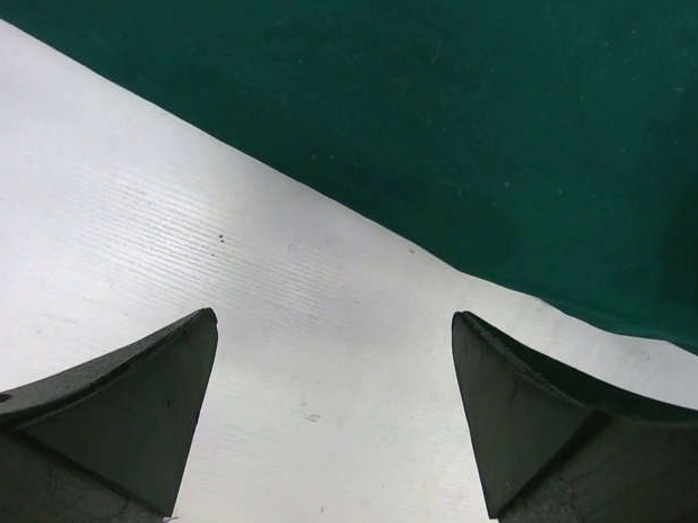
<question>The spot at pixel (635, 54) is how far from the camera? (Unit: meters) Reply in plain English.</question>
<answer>0.237 meters.</answer>
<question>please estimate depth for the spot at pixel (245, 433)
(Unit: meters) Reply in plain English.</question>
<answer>It's about 0.290 meters away.</answer>
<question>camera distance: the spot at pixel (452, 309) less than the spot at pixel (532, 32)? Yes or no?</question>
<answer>no</answer>
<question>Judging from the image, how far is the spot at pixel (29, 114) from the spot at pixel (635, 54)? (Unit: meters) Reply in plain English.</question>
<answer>Approximately 0.316 meters.</answer>
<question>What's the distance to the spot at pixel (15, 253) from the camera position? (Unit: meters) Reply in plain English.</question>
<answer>0.236 meters or so.</answer>
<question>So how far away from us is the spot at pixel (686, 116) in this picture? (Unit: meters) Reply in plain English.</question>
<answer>The camera is 0.235 meters from the spot at pixel (686, 116).</answer>
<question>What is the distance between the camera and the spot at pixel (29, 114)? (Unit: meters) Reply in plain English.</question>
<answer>It's 0.218 meters away.</answer>
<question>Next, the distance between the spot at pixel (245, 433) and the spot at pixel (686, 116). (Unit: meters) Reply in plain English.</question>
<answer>That's roughly 0.320 meters.</answer>
